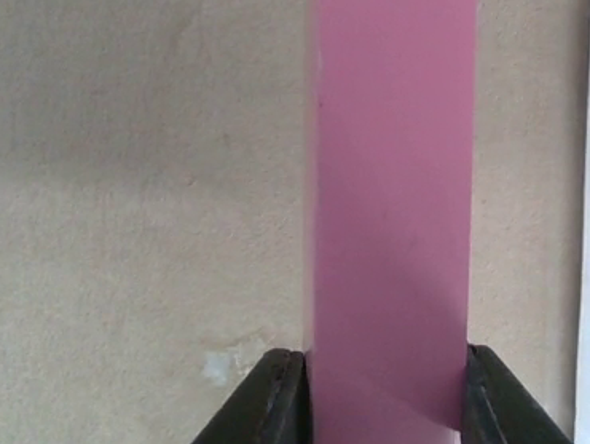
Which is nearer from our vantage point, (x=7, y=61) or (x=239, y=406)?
(x=239, y=406)

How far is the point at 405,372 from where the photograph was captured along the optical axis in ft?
0.277

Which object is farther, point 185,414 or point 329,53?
point 185,414

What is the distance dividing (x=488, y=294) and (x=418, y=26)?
4.52 inches

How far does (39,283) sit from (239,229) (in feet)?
0.174

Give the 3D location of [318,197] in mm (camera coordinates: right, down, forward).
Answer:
(3, -3, 82)

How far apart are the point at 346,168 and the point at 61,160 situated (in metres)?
0.111

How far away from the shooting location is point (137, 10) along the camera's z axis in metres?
0.165

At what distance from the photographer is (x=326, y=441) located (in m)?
0.086

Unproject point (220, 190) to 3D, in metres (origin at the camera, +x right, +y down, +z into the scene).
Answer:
(-0.019, -0.009, 0.171)

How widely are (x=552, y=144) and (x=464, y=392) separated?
11.4 cm

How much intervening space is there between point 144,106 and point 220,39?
0.088ft

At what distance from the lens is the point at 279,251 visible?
0.568ft

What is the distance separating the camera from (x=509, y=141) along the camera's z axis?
0.560 ft

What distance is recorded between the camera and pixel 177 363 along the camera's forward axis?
176 mm

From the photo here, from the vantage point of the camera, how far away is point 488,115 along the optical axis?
0.170 m

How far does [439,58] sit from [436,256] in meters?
0.026

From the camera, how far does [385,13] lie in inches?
3.06

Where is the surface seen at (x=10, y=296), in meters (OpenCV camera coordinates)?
(-0.073, 0.019, 0.173)

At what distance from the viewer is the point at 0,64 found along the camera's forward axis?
0.544ft

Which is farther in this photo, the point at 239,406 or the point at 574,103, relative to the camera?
the point at 574,103
